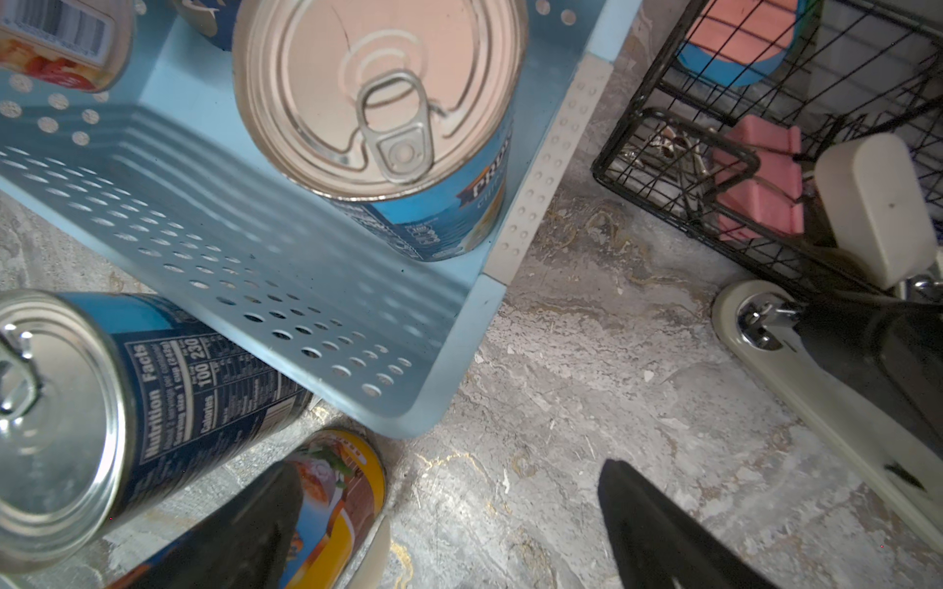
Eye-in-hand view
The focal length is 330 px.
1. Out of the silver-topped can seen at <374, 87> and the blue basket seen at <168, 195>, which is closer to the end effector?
the silver-topped can
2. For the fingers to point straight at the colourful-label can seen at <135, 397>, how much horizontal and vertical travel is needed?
left 10.4 centimetres and up 1.1 centimetres
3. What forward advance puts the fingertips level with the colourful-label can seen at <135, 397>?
1.7 centimetres
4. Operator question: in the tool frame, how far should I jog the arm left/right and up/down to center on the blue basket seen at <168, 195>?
left 20.0 centimetres and up 4.1 centimetres
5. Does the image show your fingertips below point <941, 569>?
no
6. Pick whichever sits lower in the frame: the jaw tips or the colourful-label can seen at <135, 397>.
the jaw tips
